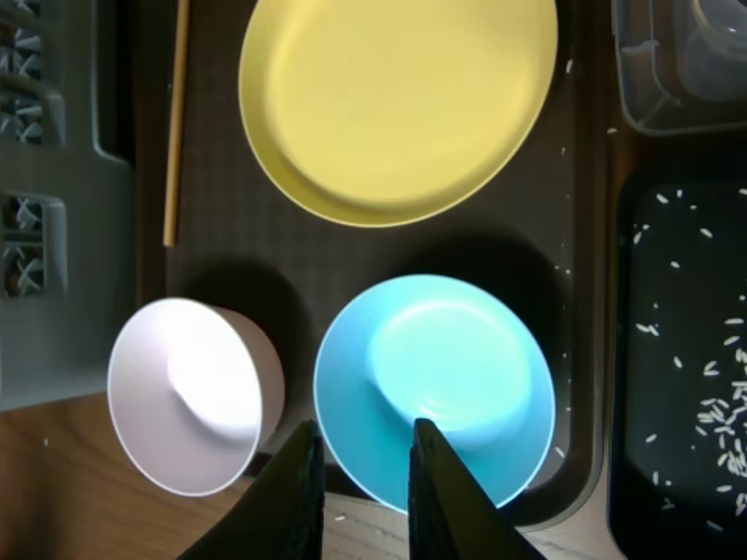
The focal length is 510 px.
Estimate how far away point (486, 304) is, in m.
0.260
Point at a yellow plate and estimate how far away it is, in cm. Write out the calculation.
Position in the image: (392, 86)
Opposite edges: (241, 113), (539, 113)
Apparent span = 539 − 241 = 298 px
True span ≈ 17.6 cm
Distance from the camera = focal length × true span / apparent span = 510 × 17.6 / 298 = 30.1 cm
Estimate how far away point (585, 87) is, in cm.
25.7
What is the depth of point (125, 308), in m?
0.367
